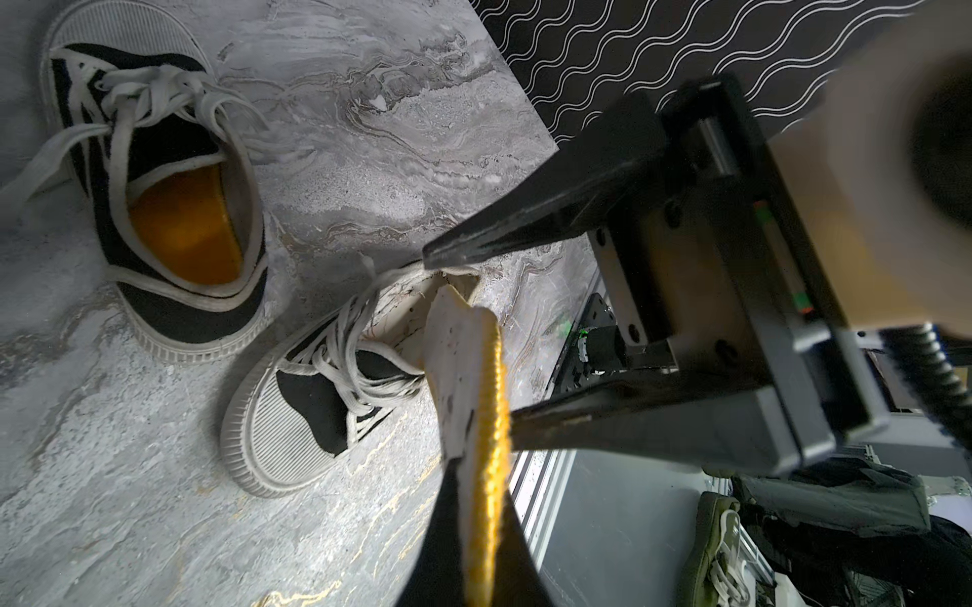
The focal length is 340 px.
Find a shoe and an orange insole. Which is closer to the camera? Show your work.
Shoe: at (325, 386), depth ≈ 25.5 cm
Orange insole: at (180, 218), depth ≈ 22.8 cm
Comparison: 22.8 < 25.5
Closer: orange insole
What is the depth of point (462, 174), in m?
0.45
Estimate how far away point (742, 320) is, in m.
0.10
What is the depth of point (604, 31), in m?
0.51
